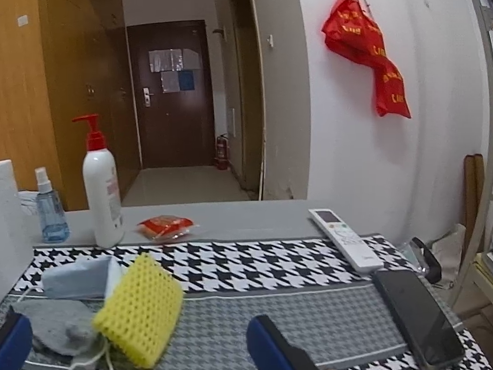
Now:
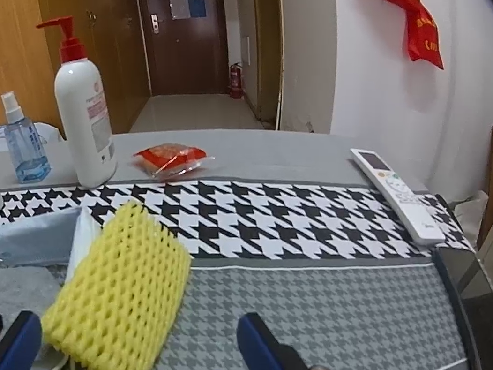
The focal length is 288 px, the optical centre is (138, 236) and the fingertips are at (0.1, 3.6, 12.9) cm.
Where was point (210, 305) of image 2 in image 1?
[198, 319]
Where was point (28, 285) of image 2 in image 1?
[68, 311]
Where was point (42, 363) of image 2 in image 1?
[86, 354]
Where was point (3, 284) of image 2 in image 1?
[50, 309]
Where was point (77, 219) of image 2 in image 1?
[109, 263]
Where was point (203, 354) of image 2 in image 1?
[195, 347]
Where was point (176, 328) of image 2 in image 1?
[175, 334]
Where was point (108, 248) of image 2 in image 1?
[132, 280]
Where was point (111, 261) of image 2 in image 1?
[135, 288]
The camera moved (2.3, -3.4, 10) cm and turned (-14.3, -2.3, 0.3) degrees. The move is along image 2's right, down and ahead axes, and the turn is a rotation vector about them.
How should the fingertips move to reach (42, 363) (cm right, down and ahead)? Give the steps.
Match in image 1: (86, 354)
Lens distortion: noticeable, but triangulation still works here
Without the rotation = (86, 354) rotated by (14.3, 2.3, -0.3) degrees = (101, 276)
Disparity in y = 276 - 363 = -87 px
Pixels from centre = 276 - 236 = 40 px
Depth = (focal length * move down - pixels from centre * move ahead) / disparity = (288 * (-3.4) - 40 * 10) / (-87) = (-979.2 - 400) / (-87) = -1379.2 / (-87) = 15.9 cm
Right of the camera ≈ -5.9 cm
Down from the camera ≈ 7.8 cm
Offset = (right, down, depth) - fingertips = (-5.9, 7.8, 15.9) - (0.1, 3.6, 12.9) = (-6.0, 4.2, 3.0) cm
Is that point where the fingertips would close? no
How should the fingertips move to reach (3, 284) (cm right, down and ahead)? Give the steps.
Match in image 1: (50, 309)
Lens distortion: too large to triangulate
Estimated depth ≈ 20.4 cm
Right of the camera ≈ -10.5 cm
Down from the camera ≈ 3.7 cm
Offset = (right, down, depth) - fingertips = (-10.5, 3.7, 20.4) - (0.1, 3.6, 12.9) = (-10.6, 0.1, 7.5) cm
Is that point where the fingertips would close? no
